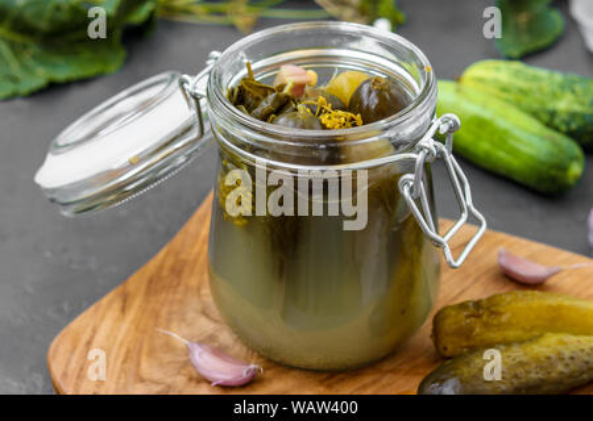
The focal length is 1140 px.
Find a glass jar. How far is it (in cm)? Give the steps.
Pixel: (322, 208)
Edges: (116, 98), (436, 279)
Apparent size = sqrt((436 - 116)**2 + (279 - 98)**2) = 368 px
Actual size ~ 14.4 cm
Depth = focal length * actual size / apparent size = 1140 * 14.4 / 368 = 44.6 cm
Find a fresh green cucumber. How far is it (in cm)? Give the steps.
Pixel: (510, 140)
Edges: (439, 98), (577, 180)
Apparent size = sqrt((577 - 439)**2 + (180 - 98)**2) = 161 px
Actual size ~ 8.7 cm
Depth = focal length * actual size / apparent size = 1140 * 8.7 / 161 = 61.6 cm
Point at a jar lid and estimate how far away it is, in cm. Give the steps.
Pixel: (121, 146)
Edges: (46, 195), (193, 103)
Apparent size = sqrt((193 - 46)**2 + (195 - 103)**2) = 173 px
Actual size ~ 7.2 cm
Depth = focal length * actual size / apparent size = 1140 * 7.2 / 173 = 47.4 cm
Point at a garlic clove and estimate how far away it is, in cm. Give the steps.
Pixel: (218, 363)
Edges: (157, 329), (251, 380)
Apparent size = sqrt((251 - 157)**2 + (380 - 329)**2) = 107 px
Actual size ~ 4.4 cm
Depth = focal length * actual size / apparent size = 1140 * 4.4 / 107 = 46.9 cm
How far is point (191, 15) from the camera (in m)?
0.792
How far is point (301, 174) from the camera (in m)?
0.418
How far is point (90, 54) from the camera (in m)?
0.729
